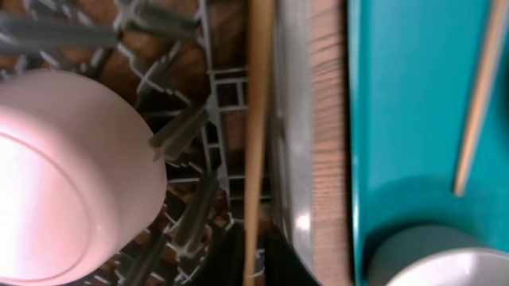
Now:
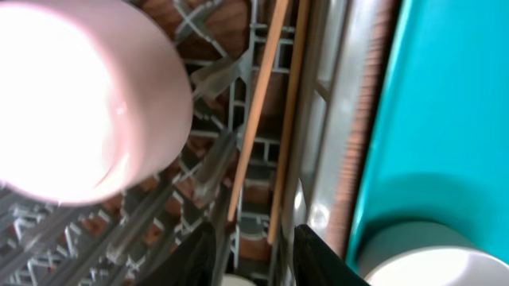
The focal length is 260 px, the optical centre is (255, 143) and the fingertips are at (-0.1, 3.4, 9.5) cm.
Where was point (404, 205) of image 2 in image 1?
[400, 211]
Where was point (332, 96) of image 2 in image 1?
[286, 134]
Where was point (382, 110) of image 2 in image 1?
[354, 125]
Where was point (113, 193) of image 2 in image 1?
[97, 268]
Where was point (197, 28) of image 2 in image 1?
[156, 84]
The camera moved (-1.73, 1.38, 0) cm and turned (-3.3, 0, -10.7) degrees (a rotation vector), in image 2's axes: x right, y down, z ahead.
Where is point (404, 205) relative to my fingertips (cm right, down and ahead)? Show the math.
In image 1: (400, 211)
Lens distortion: small
Without the rotation = (400, 211) rotated by (3.3, 0, 10.7) degrees = (384, 220)
Disparity in x = 384 - 404 = -20 px
Pixels from centre = 384 - 255 = 129 px
Depth = (focal length * move right - pixels from centre * move ahead) / disparity = (260 * (-1.73) - 129 * 0) / (-20) = (-449.8 - 0) / (-20) = -449.8 / (-20) = 22.5 cm
Right of the camera: about 13.1 cm
Down from the camera: about 5.4 cm
From the fingertips = (right, down, depth) - fingertips = (13.1, 5.4, 22.5) - (-0.1, 3.4, 9.5) = (13.2, 2.0, 13.0) cm
Between the fingers? no
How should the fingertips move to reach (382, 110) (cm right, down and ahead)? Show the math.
In image 1: (354, 125)
Lens distortion: small
Without the rotation = (354, 125) rotated by (3.3, 0, 10.7) degrees = (357, 129)
Disparity in x = 357 - 382 = -25 px
Pixels from centre = 357 - 255 = 102 px
Depth = (focal length * move right - pixels from centre * move ahead) / disparity = (260 * (-1.73) - 102 * 0) / (-25) = (-449.8 - 0) / (-25) = -449.8 / (-25) = 18.0 cm
Right of the camera = (x - centre x) * depth / focal length = (382 - 255) * 18.0 / 260 = 8.8 cm
Down from the camera = (y - centre y) * depth / focal length = (110 - 143) * 18.0 / 260 = -2.3 cm
From the fingertips = (right, down, depth) - fingertips = (8.8, -2.3, 18.0) - (-0.1, 3.4, 9.5) = (8.9, -5.7, 8.5) cm
Between the fingers? no
